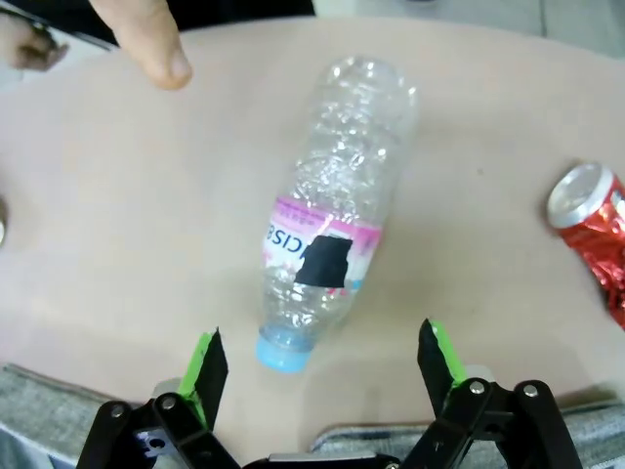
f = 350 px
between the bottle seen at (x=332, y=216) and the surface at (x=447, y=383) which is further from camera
the bottle seen at (x=332, y=216)

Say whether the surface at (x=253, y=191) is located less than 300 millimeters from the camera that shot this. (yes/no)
yes

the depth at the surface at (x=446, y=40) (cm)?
18.2 centimeters

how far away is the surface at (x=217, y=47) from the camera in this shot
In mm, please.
198 millimeters

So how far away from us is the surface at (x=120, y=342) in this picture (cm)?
24.2 centimeters

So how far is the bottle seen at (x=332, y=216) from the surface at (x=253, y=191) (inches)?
2.8 inches

